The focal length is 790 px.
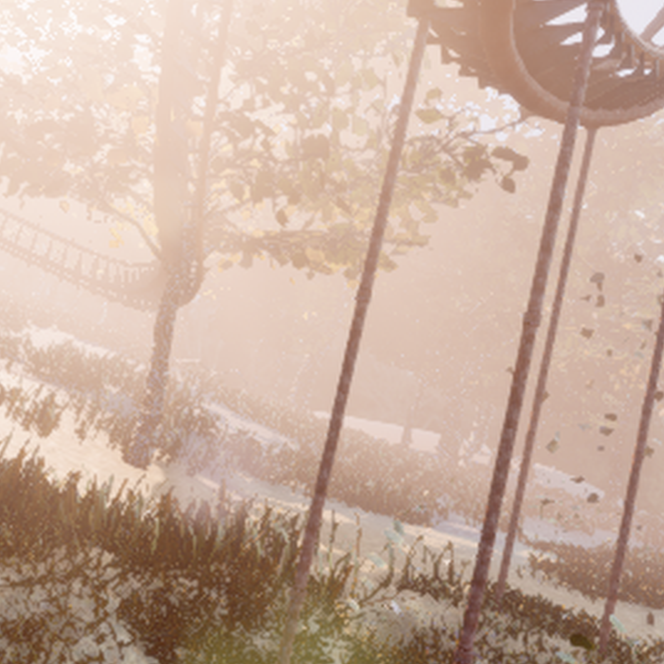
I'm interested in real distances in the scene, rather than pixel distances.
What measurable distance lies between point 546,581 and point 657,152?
170 ft

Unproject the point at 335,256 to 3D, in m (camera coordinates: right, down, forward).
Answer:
(-0.09, -2.51, 26.69)

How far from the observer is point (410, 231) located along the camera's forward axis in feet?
99.2

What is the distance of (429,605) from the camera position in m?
16.2

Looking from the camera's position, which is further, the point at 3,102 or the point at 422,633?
the point at 3,102

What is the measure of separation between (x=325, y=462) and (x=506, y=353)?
5808 centimetres

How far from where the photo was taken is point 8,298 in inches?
1939

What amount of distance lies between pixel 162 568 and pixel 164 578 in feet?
1.29

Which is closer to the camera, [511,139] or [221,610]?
[221,610]

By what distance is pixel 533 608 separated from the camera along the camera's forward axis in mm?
17472

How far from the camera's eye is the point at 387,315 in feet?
210

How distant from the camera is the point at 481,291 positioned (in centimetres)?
6353

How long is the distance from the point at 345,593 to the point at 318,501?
18.8 ft

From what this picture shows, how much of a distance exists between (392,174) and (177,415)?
24.8 m

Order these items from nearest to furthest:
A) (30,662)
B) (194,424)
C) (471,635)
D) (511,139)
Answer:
(30,662), (471,635), (194,424), (511,139)

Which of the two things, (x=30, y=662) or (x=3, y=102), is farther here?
(x=3, y=102)

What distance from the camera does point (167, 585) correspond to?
35.9 feet

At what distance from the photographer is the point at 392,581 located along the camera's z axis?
59.3 ft

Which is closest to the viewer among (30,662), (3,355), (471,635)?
(30,662)

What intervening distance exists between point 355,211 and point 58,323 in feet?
102

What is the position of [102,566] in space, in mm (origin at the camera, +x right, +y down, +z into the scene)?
(-3246, 3281, 10722)

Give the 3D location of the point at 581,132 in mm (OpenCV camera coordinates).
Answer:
(19297, -16226, 69257)

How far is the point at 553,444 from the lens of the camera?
21.8m
